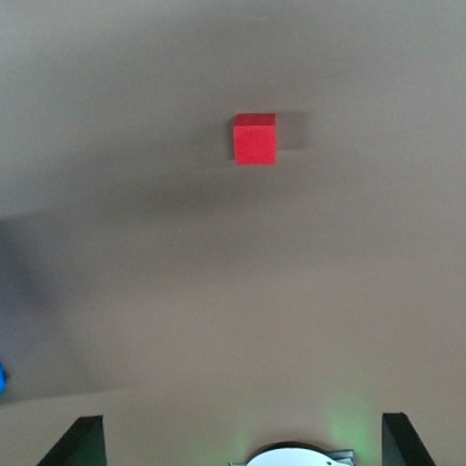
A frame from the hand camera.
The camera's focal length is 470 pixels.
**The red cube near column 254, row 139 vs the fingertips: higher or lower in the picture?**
Higher.

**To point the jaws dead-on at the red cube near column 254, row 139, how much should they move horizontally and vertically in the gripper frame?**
Left by 0.4 cm, up by 12.6 cm.

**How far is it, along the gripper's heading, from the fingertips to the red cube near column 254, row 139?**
25.1 cm.

